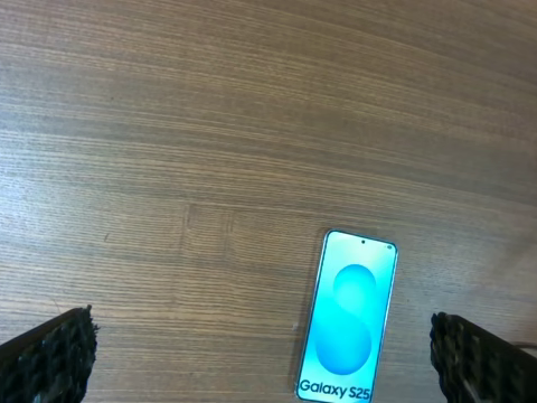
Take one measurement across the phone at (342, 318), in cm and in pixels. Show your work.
Physical size ~ 6.9 cm
Opposite edges: (311, 313), (385, 327)
Apparent size = sqrt((385 - 311)**2 + (327 - 313)**2) = 75 px
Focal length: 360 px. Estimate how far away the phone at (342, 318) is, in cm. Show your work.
Depth = focal length * physical size / apparent size = 360 * 6.9 / 75 = 33.1 cm
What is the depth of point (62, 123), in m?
0.286
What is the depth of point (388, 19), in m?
0.358
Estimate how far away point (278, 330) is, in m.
0.309
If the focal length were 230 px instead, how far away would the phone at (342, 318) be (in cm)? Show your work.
Depth = focal length * physical size / apparent size = 230 * 6.9 / 75 = 21.2 cm
